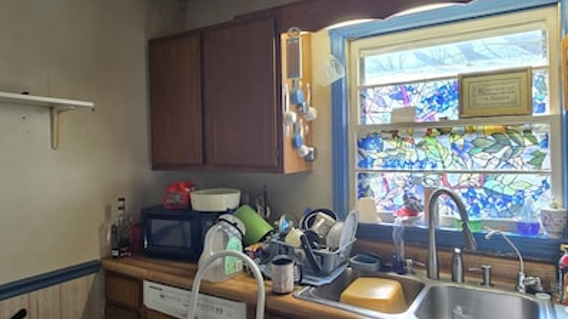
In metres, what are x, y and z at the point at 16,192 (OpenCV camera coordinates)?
(-1.22, 0.15, 1.79)

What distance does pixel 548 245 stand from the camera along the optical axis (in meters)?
1.52

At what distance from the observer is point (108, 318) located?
6.89 ft

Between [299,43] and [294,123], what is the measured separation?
403 millimetres

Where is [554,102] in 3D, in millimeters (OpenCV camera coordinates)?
(1188, -252, 1586)

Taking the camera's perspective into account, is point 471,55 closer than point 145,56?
Yes

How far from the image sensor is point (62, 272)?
1942mm

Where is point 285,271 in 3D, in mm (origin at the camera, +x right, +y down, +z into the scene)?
(10, 456, 1542)

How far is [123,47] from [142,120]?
430 mm

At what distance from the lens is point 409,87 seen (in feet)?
6.37

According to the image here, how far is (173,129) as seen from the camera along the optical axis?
2262mm

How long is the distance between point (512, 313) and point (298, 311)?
2.79 ft

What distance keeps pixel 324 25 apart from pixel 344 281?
1.19 meters

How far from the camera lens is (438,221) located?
5.93ft

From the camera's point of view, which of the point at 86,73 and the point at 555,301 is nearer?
the point at 555,301

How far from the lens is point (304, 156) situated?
80.9 inches

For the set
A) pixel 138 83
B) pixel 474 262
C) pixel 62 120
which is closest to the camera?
pixel 474 262

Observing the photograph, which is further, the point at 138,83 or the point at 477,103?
the point at 138,83

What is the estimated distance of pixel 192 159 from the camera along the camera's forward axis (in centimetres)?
220

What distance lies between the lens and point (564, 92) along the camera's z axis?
146cm

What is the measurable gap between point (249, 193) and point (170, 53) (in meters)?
0.96

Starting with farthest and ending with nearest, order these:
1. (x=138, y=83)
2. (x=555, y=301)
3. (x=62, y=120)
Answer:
(x=138, y=83) → (x=62, y=120) → (x=555, y=301)

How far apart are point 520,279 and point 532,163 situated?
1.72ft
